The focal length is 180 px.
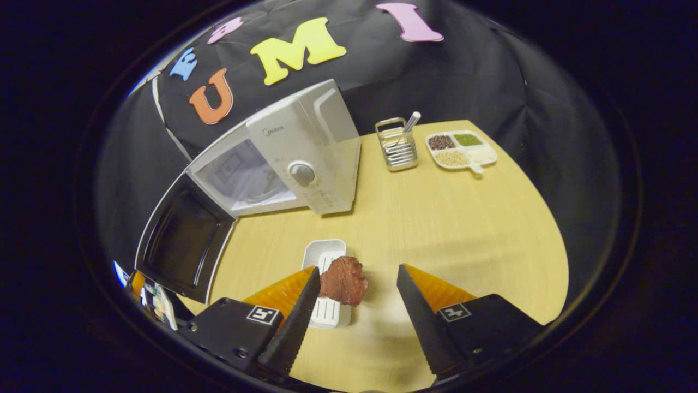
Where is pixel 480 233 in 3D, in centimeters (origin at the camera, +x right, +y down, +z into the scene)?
(19.1, 5.7, 20.2)

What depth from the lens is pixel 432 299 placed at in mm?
82

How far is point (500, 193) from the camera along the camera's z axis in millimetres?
224

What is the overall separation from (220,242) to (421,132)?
2.249ft

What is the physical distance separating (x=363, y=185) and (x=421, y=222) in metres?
0.159

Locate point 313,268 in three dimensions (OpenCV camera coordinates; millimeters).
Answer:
(-33, 67, 138)

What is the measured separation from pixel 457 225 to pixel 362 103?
22.80 inches

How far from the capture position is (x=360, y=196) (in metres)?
0.349

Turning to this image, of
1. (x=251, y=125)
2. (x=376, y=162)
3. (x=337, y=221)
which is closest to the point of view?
(x=251, y=125)

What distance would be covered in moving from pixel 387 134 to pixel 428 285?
404 mm

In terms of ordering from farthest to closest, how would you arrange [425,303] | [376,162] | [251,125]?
[376,162] > [251,125] > [425,303]

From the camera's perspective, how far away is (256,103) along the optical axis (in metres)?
0.556

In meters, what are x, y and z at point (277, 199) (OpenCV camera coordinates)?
(-0.172, -0.001, 0.379)

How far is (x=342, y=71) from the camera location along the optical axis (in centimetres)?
47.0

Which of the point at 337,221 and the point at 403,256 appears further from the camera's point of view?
the point at 337,221

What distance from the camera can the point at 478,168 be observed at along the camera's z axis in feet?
0.872

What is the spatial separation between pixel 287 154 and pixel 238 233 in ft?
1.162

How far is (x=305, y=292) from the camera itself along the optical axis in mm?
98

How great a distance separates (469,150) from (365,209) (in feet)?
0.902

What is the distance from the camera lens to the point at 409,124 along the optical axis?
270 mm

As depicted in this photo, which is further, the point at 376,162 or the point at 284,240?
the point at 376,162

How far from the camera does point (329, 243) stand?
0.254 metres

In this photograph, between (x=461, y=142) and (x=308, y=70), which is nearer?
(x=461, y=142)
